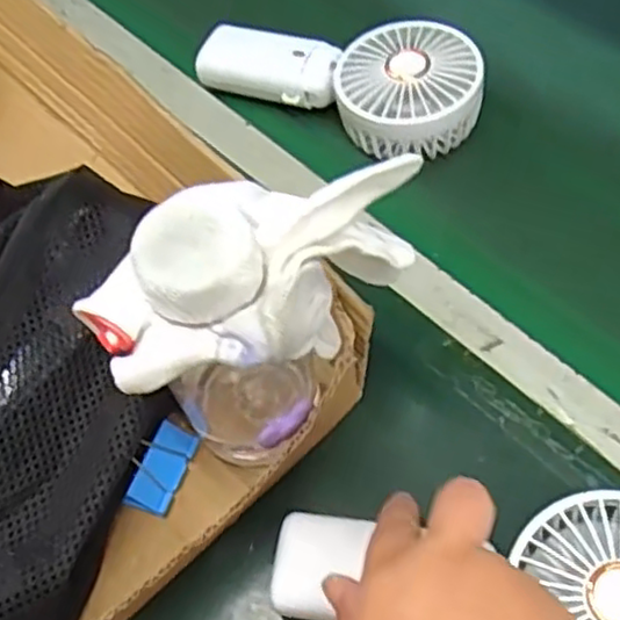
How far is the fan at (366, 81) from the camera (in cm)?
49.4
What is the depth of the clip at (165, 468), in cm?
37.2
